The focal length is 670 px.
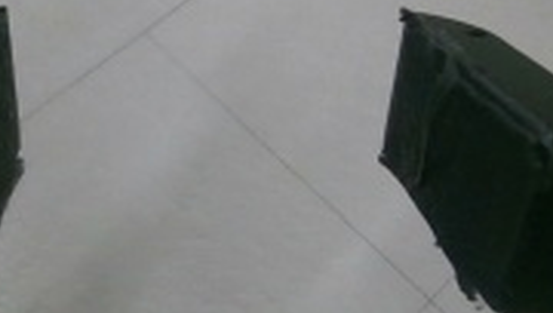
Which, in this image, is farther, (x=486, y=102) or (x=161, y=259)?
(x=161, y=259)

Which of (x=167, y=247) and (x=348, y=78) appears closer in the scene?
(x=167, y=247)

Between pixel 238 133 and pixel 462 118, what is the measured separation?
74 millimetres

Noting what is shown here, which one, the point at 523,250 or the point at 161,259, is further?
the point at 161,259

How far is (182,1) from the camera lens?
0.17 m

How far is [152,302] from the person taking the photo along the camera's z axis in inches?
5.56

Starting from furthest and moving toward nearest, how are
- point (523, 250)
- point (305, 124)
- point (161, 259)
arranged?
point (305, 124), point (161, 259), point (523, 250)

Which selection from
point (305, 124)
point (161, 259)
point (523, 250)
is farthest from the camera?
point (305, 124)

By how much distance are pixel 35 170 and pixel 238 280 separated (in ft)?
0.17

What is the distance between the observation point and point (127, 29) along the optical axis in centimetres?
16.9

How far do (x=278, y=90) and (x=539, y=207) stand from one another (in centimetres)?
9.1

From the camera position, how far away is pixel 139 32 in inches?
6.63

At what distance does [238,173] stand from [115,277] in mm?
37

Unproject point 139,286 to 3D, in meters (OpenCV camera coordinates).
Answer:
(-0.030, 0.028, 0.142)

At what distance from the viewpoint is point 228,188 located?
15.5 centimetres

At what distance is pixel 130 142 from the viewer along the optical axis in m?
0.15

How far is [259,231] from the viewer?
0.15m

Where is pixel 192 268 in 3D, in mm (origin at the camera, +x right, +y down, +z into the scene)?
(-19, 24, 146)

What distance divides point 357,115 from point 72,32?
0.07 metres

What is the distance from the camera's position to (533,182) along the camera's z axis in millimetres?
84

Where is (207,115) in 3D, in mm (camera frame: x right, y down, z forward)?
(-17, -10, 162)

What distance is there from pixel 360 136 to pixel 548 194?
84 mm

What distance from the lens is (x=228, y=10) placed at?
0.18 m
